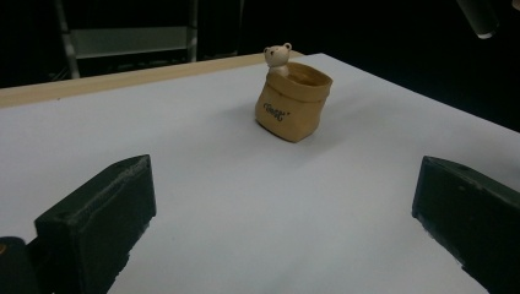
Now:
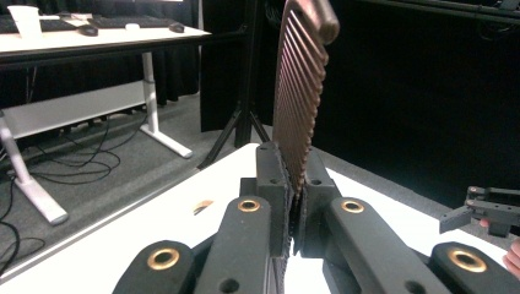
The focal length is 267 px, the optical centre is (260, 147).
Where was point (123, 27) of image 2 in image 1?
out of view
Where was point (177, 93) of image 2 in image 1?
[214, 49]
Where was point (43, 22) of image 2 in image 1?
out of view
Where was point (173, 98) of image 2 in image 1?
[210, 54]
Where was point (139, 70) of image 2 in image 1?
[184, 16]
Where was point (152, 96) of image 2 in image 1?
[194, 41]
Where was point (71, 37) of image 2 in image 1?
out of view
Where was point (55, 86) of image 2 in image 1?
[111, 18]
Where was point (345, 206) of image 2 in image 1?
on the gripper
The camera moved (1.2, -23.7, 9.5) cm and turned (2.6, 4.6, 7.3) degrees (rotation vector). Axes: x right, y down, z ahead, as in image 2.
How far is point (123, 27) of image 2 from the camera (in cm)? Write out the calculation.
Same point in image 1: out of view, so can't triangulate
Depth ~ 120.1 cm
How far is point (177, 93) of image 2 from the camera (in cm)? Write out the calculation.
Same point in image 1: (214, 49)
Lens distortion: small
Corrected for the turn = (214, 49) rotated by (-2.6, -4.6, -7.3) degrees = (181, 69)
Disparity in y = 69 - 93 = -24 px
Pixels from centre = 69 - 147 = -78 px
Depth = (focal length * move down - pixels from centre * move ahead) / disparity = (267 * (-23.7) - (-78) * 9.5) / (-24) = (-6327.9 - (-741)) / (-24) = -5586.9 / (-24) = 232.8 cm
